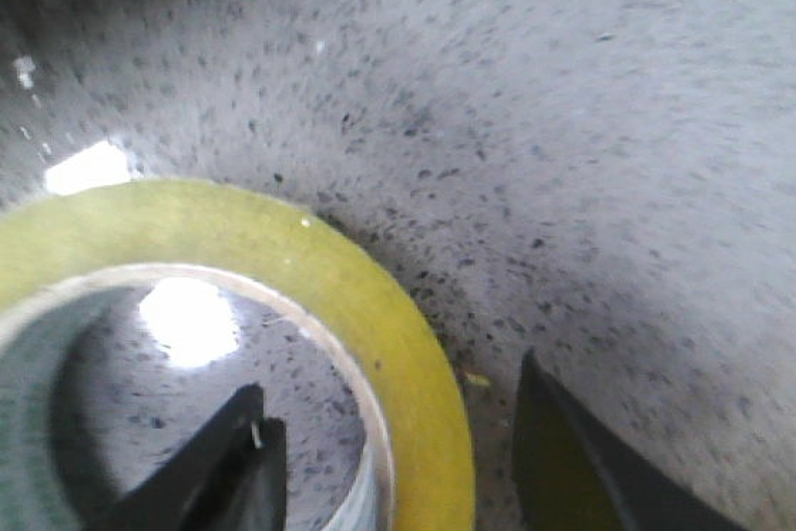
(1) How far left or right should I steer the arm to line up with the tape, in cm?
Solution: 3.0 centimeters left, more or less.
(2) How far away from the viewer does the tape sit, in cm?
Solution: 12.1 centimeters, roughly.
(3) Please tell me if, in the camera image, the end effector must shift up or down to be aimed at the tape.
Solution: Up, in the camera frame.
